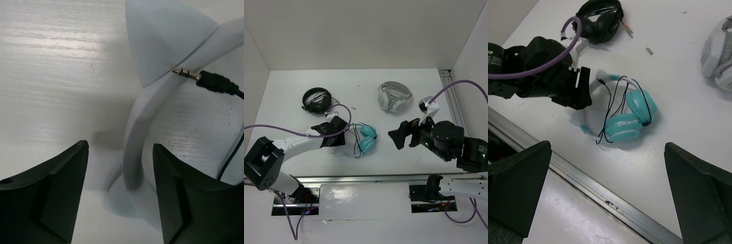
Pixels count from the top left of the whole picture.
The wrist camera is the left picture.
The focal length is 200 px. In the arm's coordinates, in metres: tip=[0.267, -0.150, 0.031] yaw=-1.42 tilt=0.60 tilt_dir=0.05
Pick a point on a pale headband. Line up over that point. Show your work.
Pale headband: pixel (140, 137)
Spot straight below the gripper: (118, 138)
Offset right in the image ≈ 0.016 m
Offset up in the image ≈ 0.006 m
Image right, in the arm's axes = (cos(yaw), sin(yaw)) = (cos(-1.42), sin(-1.42)) = (0.150, -0.989)
Image up, in the arm's axes = (-sin(yaw), cos(yaw)) = (0.989, 0.150)
Move = offset right × image right + offset up × image up = 0.016 × (0.150, -0.989) + 0.006 × (0.989, 0.150) = (0.008, -0.015) m
New position = tip + move = (0.267, -0.150) + (0.008, -0.015) = (0.275, -0.165) m
Distance to move = √(0.008² + (-0.015)²) = 0.017 m
Lined up before moving (within 0.02 m)? 0.017 < 0.02, so yes
